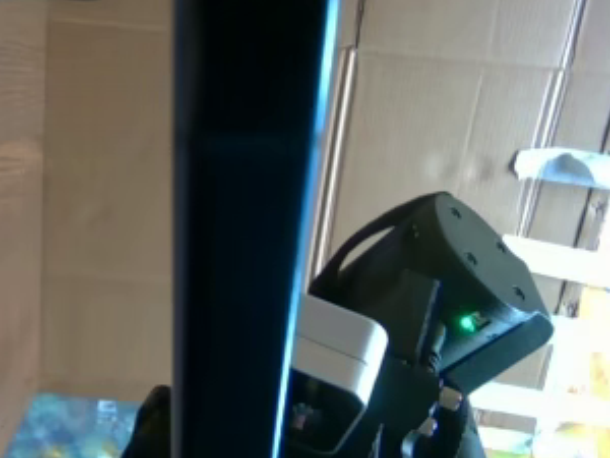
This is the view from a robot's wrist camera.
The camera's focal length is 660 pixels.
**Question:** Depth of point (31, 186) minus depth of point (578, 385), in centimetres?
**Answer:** -29.5

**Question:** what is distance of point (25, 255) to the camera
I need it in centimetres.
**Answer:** 87.6

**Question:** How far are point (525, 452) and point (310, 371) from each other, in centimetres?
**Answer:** 116.7

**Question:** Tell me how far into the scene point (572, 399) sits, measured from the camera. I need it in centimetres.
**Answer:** 119.3

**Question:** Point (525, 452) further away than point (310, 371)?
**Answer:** yep

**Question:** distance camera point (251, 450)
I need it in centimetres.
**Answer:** 6.3

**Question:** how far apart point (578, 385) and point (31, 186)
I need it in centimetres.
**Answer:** 94.4

